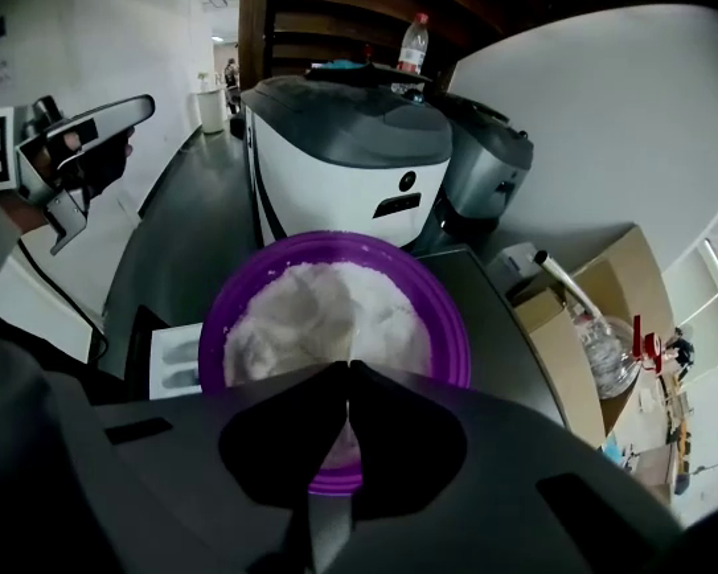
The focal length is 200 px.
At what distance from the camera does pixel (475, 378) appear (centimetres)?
~27.7cm

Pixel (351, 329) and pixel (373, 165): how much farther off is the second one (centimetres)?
~18.4cm

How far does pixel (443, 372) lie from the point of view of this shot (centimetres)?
~13.4cm

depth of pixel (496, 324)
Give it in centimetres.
~33.6cm

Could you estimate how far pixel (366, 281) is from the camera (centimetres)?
~17.8cm

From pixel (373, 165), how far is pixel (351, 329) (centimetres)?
~32.4cm

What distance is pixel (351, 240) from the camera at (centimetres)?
~16.1cm

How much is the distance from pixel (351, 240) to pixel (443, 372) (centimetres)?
~12.3cm

